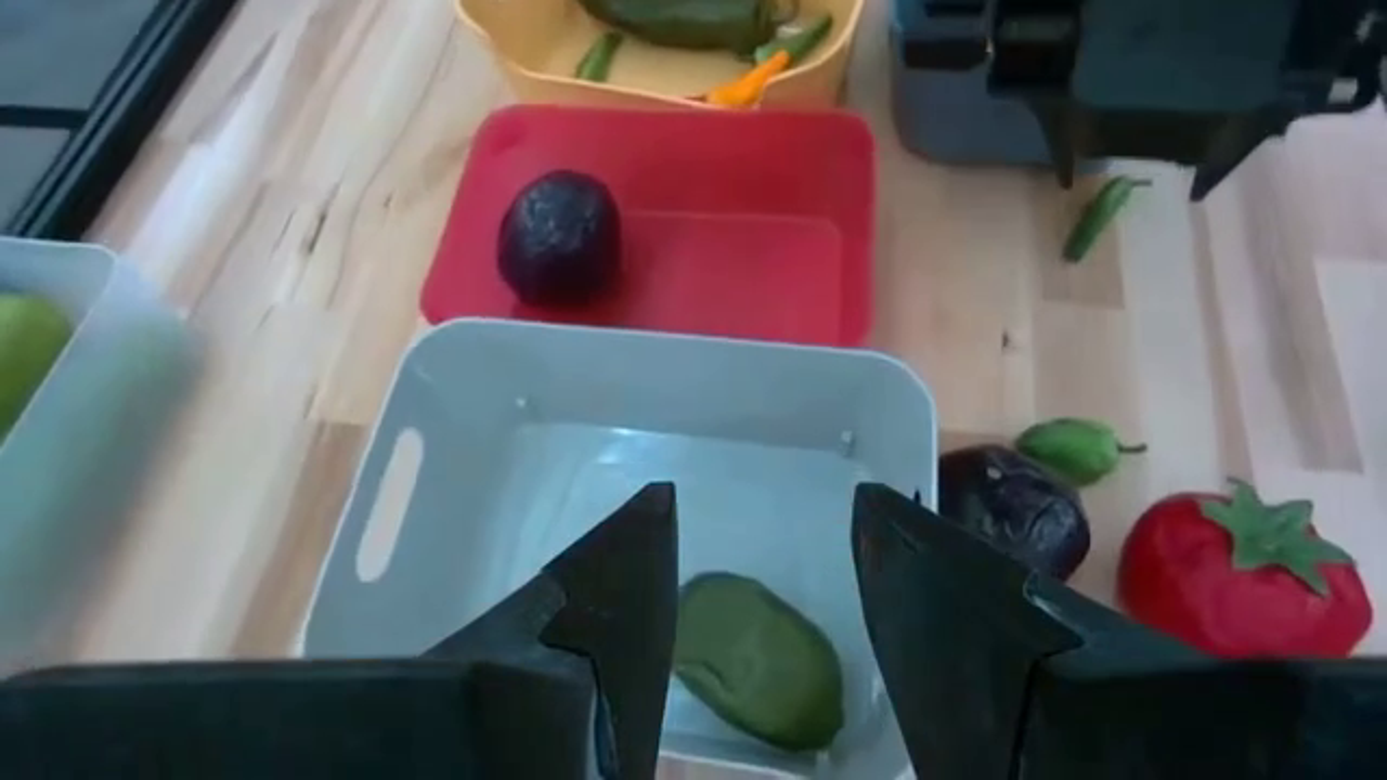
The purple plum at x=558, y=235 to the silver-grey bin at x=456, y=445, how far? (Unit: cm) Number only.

10.3

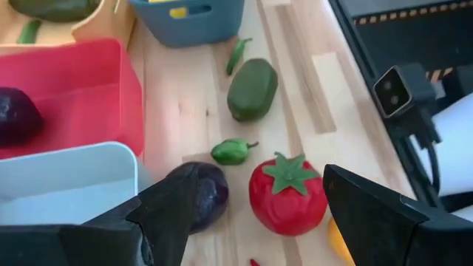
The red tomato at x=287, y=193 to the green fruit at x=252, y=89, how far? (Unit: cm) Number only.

11.5

